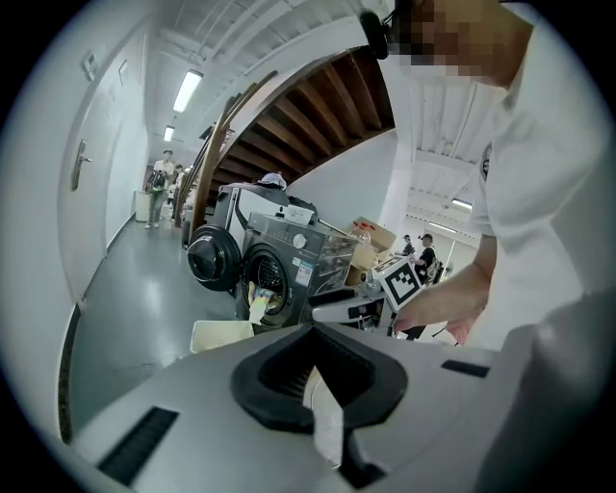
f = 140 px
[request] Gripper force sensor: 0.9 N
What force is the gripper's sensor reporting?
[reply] The gripper's force sensor reports 0.9 N.
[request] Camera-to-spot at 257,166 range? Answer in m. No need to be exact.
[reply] 1.9
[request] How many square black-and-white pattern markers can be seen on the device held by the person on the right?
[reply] Just one
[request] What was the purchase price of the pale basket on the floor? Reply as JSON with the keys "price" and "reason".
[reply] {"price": null, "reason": "The photo can't show what the basket cost."}
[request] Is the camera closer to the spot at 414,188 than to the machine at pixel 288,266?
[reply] No.
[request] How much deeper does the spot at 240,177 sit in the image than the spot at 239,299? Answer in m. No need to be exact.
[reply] 1.1
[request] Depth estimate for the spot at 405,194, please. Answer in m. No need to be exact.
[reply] 2.3
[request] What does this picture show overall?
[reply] A fisheye view of an indoor space where a front-loading washing machine stands open with cloth hanging out, near a wooden staircase and a person in a white shirt.
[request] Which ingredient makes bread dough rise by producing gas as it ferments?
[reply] Yeast
